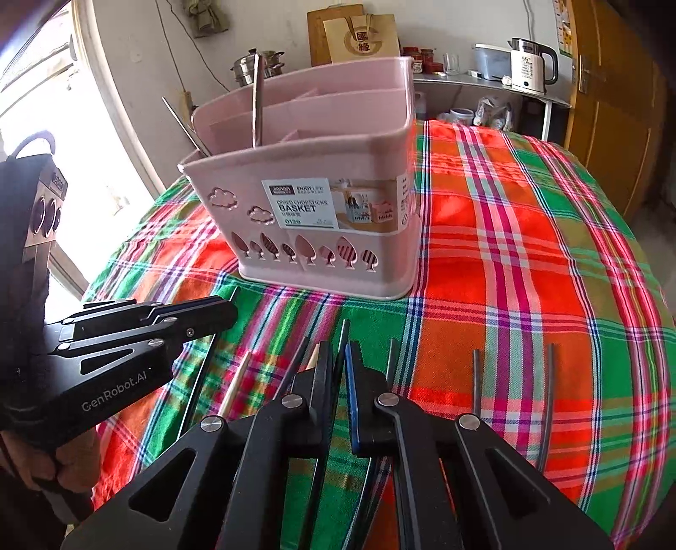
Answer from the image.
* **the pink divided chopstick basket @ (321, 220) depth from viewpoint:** 13.9 centimetres
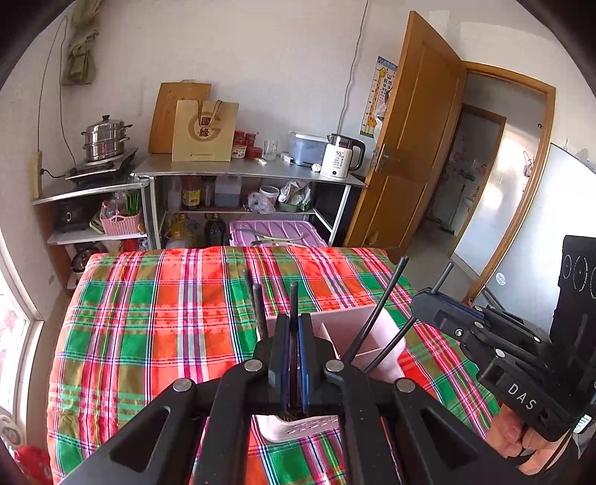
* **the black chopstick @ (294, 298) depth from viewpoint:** 13.5 centimetres
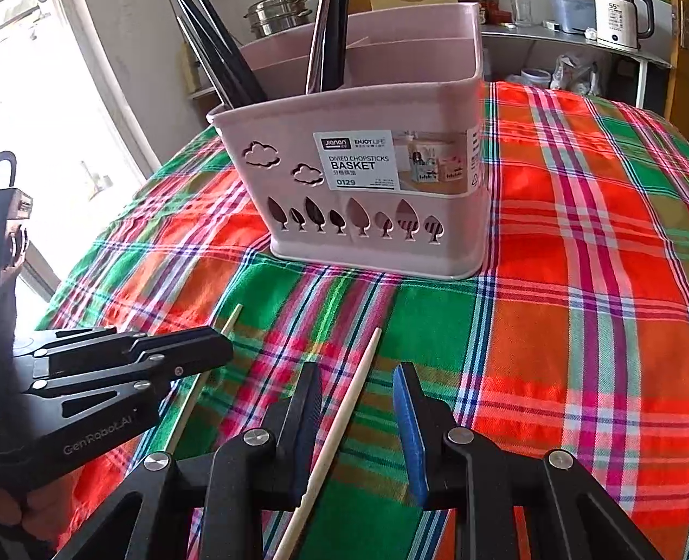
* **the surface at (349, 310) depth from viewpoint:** 18.3 centimetres
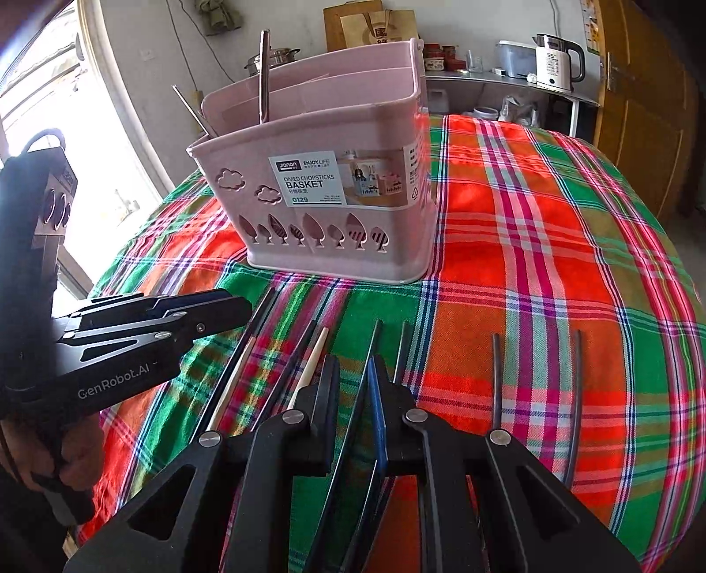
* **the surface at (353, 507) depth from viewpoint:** 9.6 centimetres
